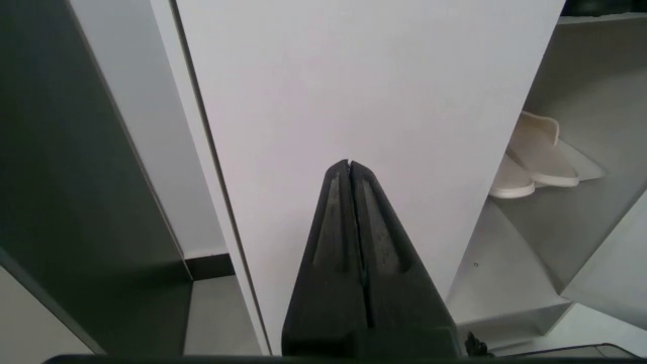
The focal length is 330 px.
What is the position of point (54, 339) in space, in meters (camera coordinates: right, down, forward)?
(-0.290, 0.165, 0.347)

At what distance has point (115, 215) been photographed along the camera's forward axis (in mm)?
446

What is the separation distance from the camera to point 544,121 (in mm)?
478

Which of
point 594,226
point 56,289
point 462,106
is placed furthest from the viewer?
point 594,226

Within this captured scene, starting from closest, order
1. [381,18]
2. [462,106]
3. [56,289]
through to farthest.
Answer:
1. [381,18]
2. [462,106]
3. [56,289]

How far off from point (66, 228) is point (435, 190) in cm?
38.0

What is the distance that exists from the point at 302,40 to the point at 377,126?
85mm

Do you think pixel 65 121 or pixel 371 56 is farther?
pixel 65 121

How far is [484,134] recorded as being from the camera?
0.274m

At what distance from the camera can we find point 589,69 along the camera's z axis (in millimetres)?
447

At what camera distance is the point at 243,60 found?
20.1 cm

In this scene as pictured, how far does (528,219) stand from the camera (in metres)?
0.593

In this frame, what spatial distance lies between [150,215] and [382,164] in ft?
1.492

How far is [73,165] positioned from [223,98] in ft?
0.885

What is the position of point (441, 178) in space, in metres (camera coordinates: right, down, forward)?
(0.106, -0.007, 0.298)

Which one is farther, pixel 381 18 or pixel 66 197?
pixel 66 197

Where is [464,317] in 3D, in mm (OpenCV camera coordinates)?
(220, 207, 512)

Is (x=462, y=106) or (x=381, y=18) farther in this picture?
(x=462, y=106)

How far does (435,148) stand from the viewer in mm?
274

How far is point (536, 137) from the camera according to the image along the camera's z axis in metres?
0.480

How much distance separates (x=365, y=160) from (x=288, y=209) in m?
0.080

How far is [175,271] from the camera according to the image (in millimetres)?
643

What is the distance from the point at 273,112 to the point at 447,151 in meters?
0.150
